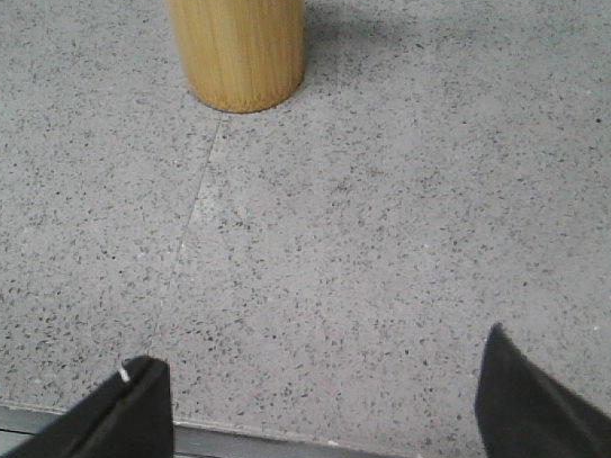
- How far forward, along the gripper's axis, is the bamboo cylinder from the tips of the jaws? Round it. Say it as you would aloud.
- Twenty-three centimetres
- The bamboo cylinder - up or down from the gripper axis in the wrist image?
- Up
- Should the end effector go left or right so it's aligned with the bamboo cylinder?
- Left
